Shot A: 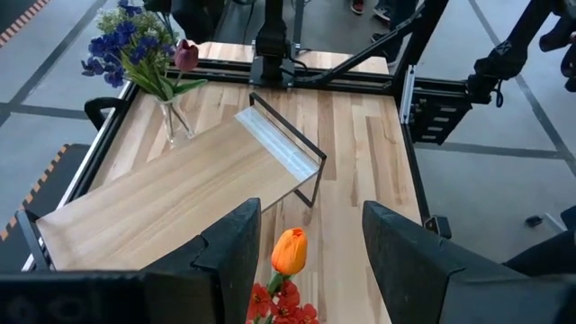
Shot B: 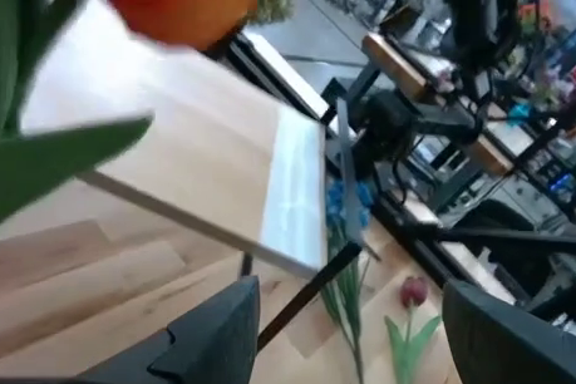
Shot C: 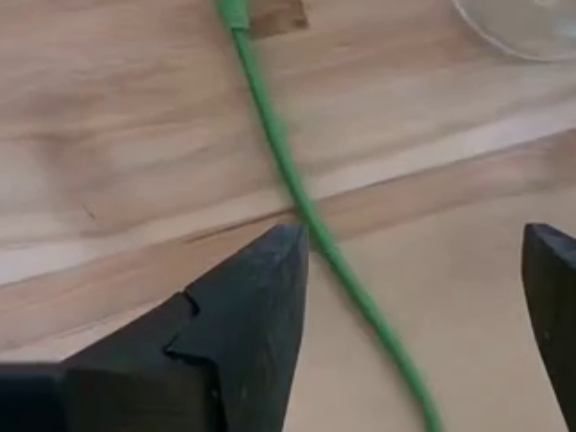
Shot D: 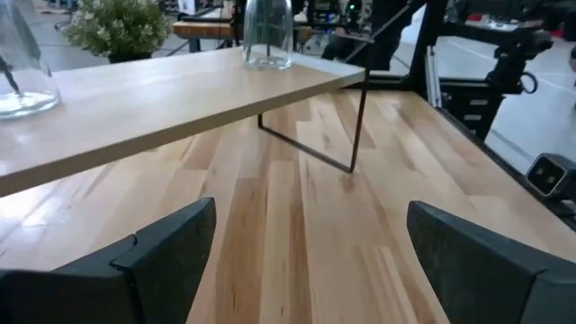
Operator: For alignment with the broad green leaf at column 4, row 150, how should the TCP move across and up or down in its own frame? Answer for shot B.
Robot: 9 cm to the left, then 4 cm up.
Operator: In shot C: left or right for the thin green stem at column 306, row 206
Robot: Left.
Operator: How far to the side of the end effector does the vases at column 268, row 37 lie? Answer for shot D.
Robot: 4 cm to the left.
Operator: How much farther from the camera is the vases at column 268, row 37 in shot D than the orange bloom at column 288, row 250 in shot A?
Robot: 6 cm.
